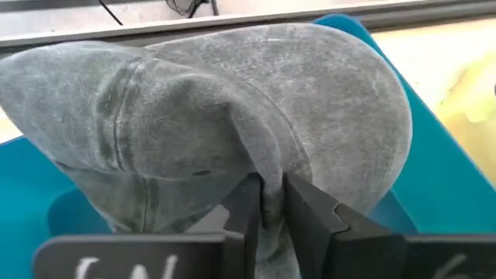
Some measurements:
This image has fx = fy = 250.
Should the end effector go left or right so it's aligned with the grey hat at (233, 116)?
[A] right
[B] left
B

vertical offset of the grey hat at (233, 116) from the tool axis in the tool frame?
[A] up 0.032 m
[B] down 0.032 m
A

